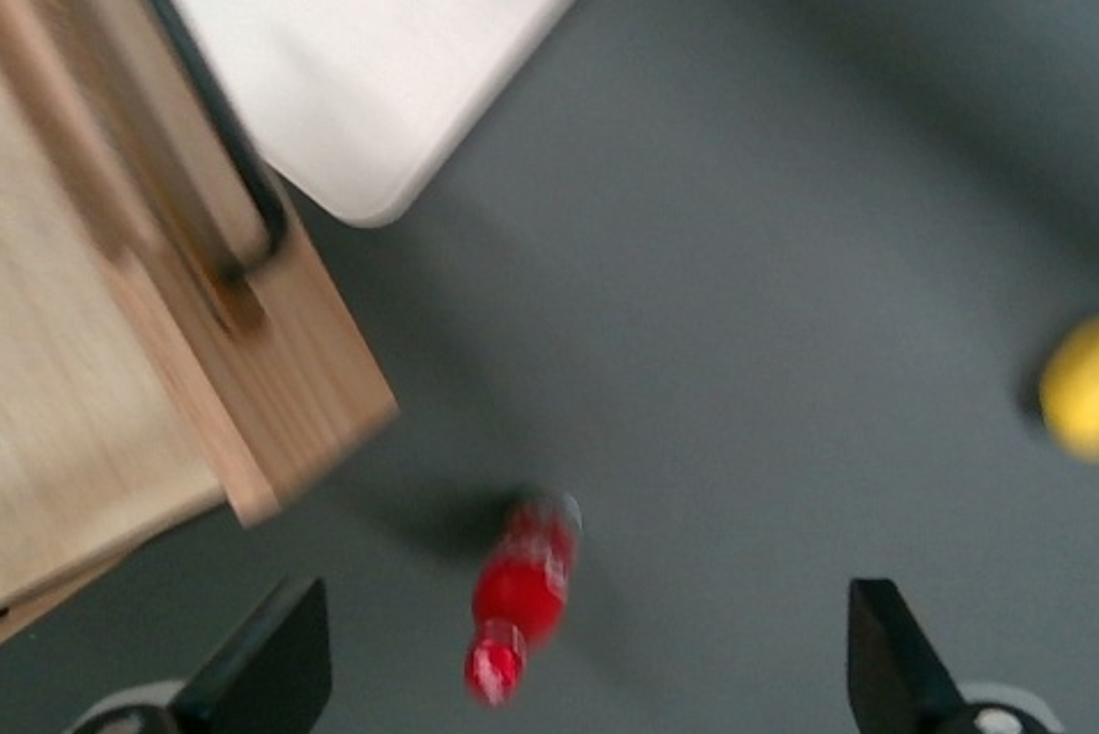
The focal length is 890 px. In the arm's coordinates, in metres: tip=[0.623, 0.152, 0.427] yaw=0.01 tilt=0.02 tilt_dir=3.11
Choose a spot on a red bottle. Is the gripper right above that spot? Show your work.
Red bottle: at (518, 590)
Where the gripper would land: (633, 288)
Offset right in the picture ≈ -0.064 m
Offset up in the picture ≈ -0.150 m
Picture right, in the arm's axes = (cos(yaw), sin(yaw)) = (cos(0.01), sin(0.01)) = (1.000, 0.010)
Picture up, in the arm's axes = (-sin(yaw), cos(yaw)) = (-0.010, 1.000)
Move = offset right × picture right + offset up × picture up = -0.064 × (1.000, 0.010) + (-0.150) × (-0.010, 1.000) = (-0.062, -0.151) m
Goal = tip + move = (0.623, 0.152) + (-0.062, -0.151) = (0.561, 0.001) m
Distance to move = √((-0.062)² + (-0.151)²) = 0.163 m
Lined up (within 0.02 m)? 0.163 ≥ 0.02, so no
